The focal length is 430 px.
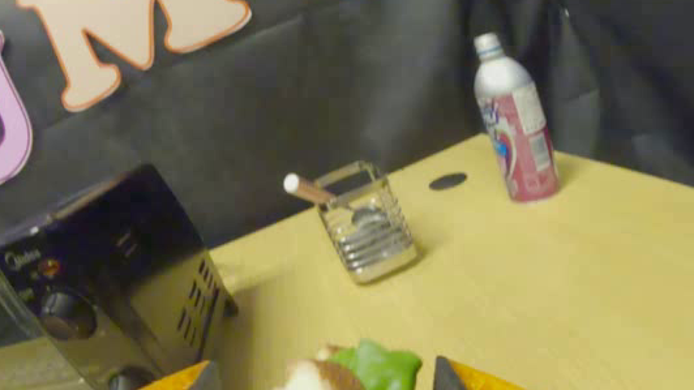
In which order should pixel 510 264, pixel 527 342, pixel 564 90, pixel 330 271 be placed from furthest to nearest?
pixel 564 90 → pixel 330 271 → pixel 510 264 → pixel 527 342

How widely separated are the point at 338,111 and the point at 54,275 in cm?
59.2

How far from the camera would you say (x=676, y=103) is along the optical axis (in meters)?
0.608

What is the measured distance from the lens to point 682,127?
0.618m

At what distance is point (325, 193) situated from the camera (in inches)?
14.83

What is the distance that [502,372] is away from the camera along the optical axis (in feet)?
0.779

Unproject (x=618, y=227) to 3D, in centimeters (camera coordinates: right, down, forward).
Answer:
(24.4, 3.3, 32.6)

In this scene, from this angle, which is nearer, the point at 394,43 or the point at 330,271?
the point at 330,271

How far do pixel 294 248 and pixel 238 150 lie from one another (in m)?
0.257

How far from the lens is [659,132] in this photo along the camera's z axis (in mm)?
690

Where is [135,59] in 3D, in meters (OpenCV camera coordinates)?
(-0.362, -0.270, 0.639)

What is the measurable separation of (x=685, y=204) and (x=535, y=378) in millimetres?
247

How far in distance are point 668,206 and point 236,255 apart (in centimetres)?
56.8

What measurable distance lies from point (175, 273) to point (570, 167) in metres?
0.460

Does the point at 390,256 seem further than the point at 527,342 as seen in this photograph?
Yes

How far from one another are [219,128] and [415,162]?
357mm

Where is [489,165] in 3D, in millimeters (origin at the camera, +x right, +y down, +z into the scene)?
(212, -51, 608)

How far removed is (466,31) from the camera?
28.05 inches

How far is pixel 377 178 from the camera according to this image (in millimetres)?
400

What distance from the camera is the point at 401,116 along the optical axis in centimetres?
74.6

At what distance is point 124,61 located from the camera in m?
0.636

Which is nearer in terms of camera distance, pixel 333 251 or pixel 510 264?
pixel 510 264

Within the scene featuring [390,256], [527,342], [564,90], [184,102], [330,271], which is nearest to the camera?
[527,342]
